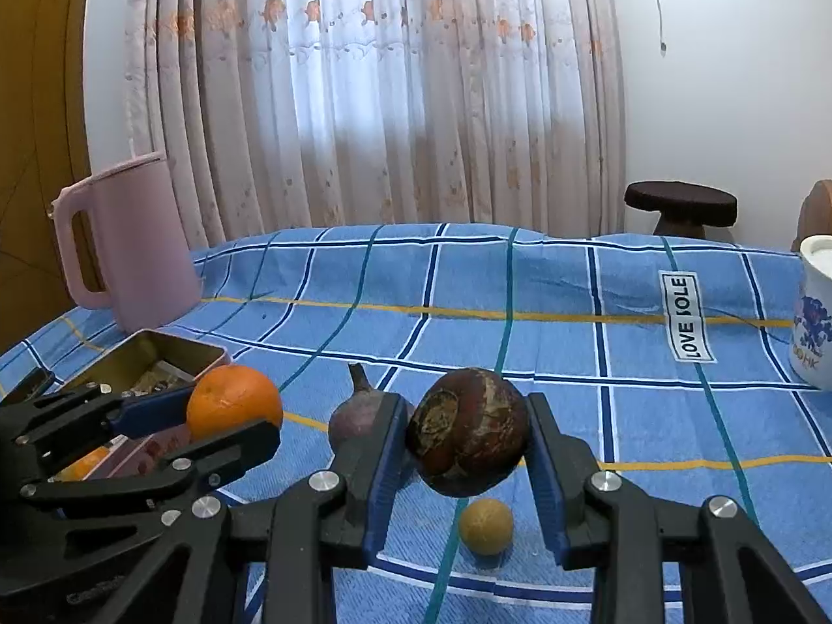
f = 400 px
The brown mottled fruit: how wide? Answer in inches. 1.4 in.
